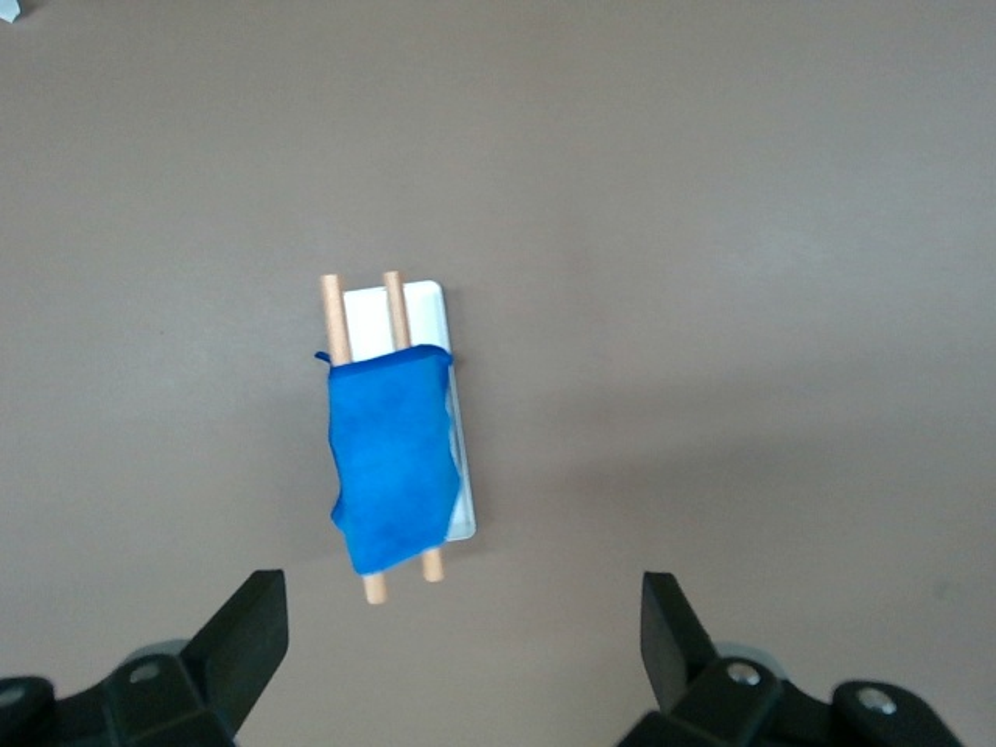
The distance separating the towel located at (388, 459) from the fingertips is 0.28 metres.
